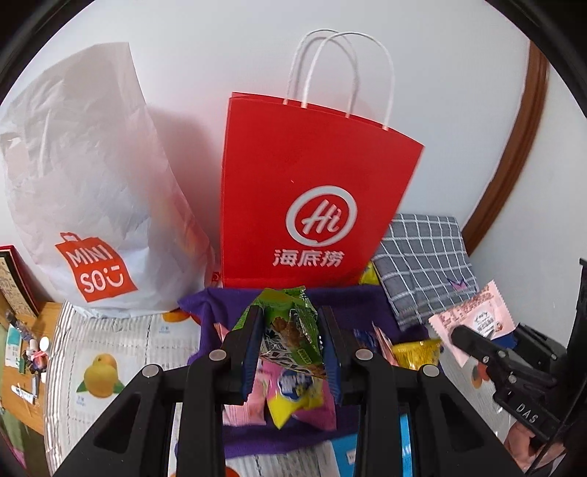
(1) How far is the purple cloth located at (x=352, y=301) from me, looking through this camera? Reply in plain English.
Solution: The scene depth at the purple cloth located at (x=352, y=301) is 35 centimeters.
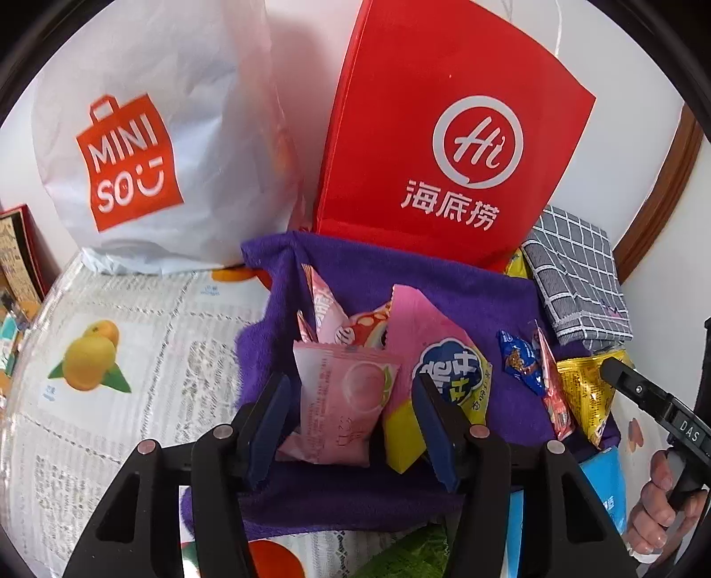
(2) How far is the purple cloth located at (x=511, y=400) from me, looking through this camera? Reply in plain English.
Solution: The scene depth at the purple cloth located at (x=511, y=400) is 20 centimeters.
